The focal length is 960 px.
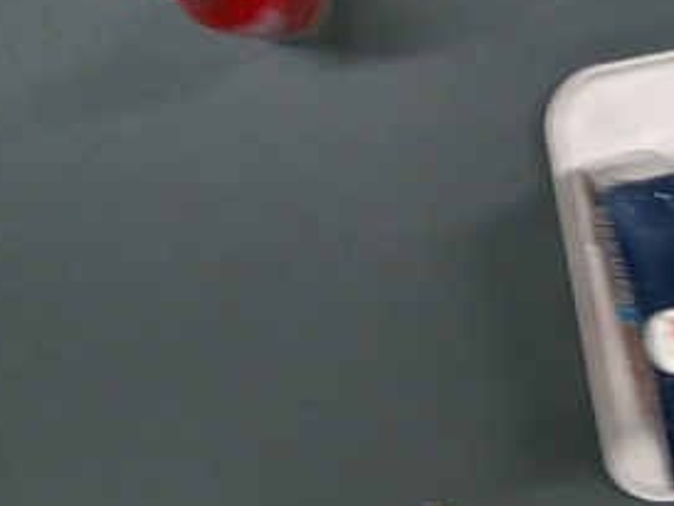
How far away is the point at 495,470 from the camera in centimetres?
56.6

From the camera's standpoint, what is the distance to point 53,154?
1.882 ft

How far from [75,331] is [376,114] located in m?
0.221

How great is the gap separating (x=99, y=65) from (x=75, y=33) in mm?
22

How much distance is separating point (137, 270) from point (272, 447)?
13.3cm

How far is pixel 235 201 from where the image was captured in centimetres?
56.5

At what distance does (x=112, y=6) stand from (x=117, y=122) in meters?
0.064

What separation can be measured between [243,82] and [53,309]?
177 millimetres

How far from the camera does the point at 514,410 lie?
558 millimetres

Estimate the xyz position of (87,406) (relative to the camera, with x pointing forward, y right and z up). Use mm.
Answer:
(594, -148, -92)

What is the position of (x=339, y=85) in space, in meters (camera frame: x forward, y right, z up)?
(0.542, 0.003, 0.094)

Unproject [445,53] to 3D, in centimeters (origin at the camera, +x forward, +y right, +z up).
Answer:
(53.1, 6.1, 11.1)

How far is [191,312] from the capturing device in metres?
0.576

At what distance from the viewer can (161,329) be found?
58.0 cm

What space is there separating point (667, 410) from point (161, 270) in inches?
11.79

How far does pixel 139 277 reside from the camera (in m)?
0.577

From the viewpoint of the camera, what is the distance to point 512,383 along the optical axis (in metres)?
0.556

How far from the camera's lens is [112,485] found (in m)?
0.601
